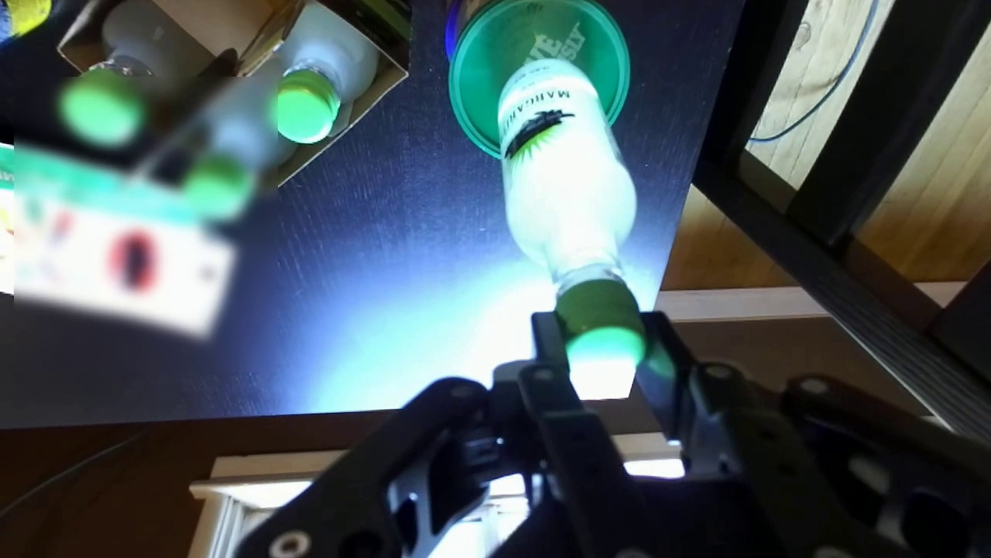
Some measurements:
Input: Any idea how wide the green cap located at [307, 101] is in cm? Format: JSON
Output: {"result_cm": 2.4}
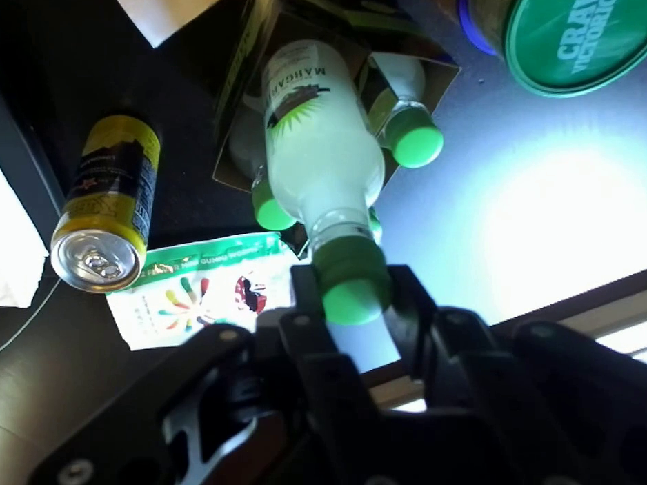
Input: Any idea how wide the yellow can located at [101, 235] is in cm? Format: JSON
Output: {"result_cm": 5.2}
